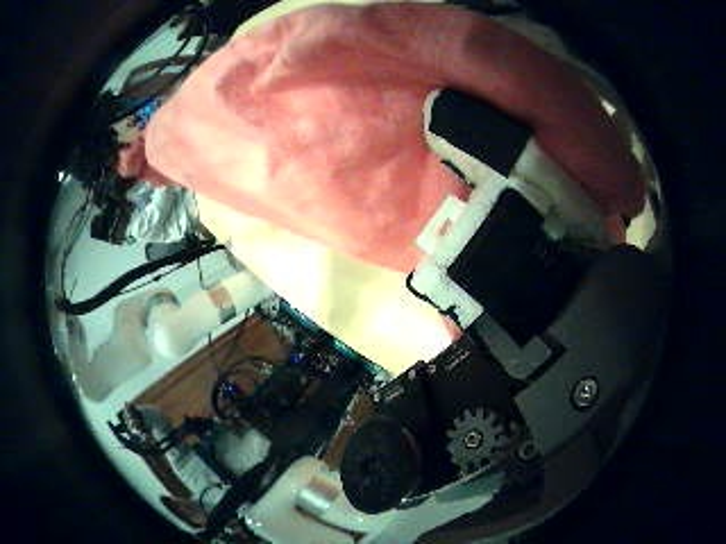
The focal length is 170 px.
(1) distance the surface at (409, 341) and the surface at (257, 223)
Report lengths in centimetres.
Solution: 34.1
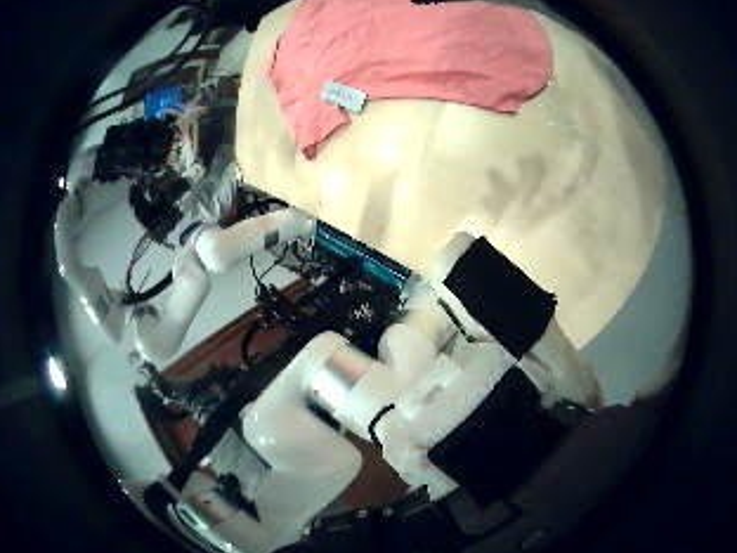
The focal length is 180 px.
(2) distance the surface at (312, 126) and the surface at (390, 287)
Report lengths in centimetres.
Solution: 42.7
